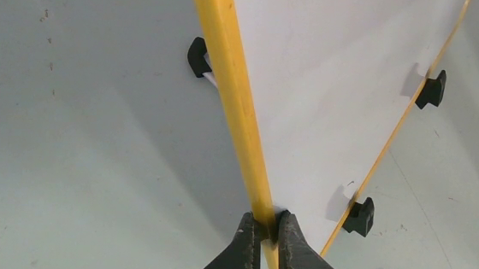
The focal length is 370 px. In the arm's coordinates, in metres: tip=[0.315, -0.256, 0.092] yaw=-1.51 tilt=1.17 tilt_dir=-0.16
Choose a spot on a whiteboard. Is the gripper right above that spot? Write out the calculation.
Whiteboard: pixel (345, 32)
Spot straight below the gripper: (208, 239)
Gap right in the picture ≈ 0.008 m
Gap up in the picture ≈ 0.066 m
Picture right, in the arm's axes = (cos(yaw), sin(yaw)) = (cos(-1.51), sin(-1.51)) = (0.061, -0.998)
Picture up, in the arm's axes = (-sin(yaw), cos(yaw)) = (0.998, 0.061)
Move = gap right × picture right + gap up × picture up = 0.008 × (0.061, -0.998) + 0.066 × (0.998, 0.061) = (0.066, -0.004) m
Target = tip + move = (0.315, -0.256) + (0.066, -0.004) = (0.381, -0.260) m
Length of the move = √(0.066² + (-0.004)²) = 0.066 m
Lined up (within 0.02 m)? 0.066 ≥ 0.02, so no
